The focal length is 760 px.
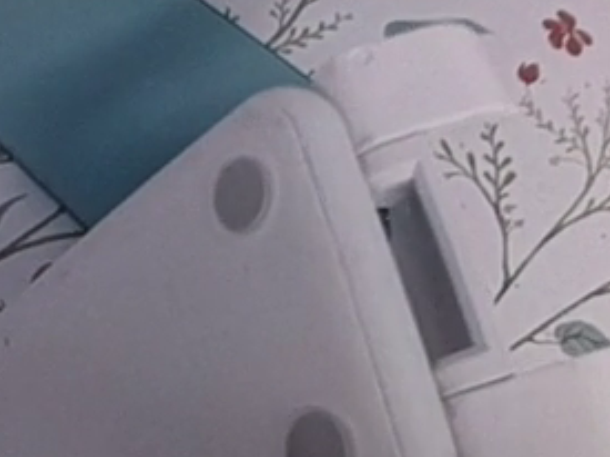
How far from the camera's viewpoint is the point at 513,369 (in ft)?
0.287

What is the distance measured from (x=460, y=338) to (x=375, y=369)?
0.038ft

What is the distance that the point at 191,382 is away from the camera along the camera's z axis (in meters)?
0.105

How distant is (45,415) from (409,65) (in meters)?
0.089

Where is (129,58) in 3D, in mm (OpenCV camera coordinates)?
(-48, -48, 203)

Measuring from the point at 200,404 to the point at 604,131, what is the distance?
0.530 ft

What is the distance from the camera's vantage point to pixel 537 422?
0.085 metres

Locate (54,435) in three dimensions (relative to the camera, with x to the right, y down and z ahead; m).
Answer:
(-0.045, 0.037, 0.128)

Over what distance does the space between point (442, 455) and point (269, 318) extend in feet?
0.093

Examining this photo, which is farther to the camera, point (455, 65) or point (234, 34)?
point (234, 34)

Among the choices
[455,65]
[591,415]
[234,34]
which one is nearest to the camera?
[591,415]

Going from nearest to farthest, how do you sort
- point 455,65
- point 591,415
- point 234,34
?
point 591,415, point 455,65, point 234,34

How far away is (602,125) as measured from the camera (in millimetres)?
215

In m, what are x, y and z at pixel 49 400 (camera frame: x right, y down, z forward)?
(-0.046, 0.031, 0.130)

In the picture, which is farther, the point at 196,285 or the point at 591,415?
the point at 196,285

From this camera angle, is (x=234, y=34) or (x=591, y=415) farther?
(x=234, y=34)

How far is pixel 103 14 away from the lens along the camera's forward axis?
20.9 cm

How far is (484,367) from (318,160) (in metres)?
0.033

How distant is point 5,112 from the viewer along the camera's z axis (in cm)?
19.5

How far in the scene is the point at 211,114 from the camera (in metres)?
0.197

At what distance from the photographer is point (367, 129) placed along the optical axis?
0.101 metres

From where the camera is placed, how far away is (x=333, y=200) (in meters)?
0.096

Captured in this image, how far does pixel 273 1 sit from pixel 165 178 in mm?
125
